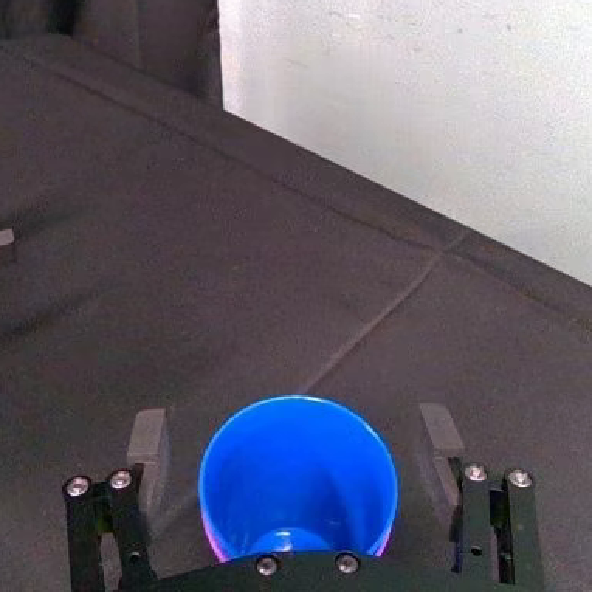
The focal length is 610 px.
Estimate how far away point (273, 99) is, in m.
0.951
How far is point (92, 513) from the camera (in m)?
0.145
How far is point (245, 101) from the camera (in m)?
1.000
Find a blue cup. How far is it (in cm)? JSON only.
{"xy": [296, 476], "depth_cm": 24.1}
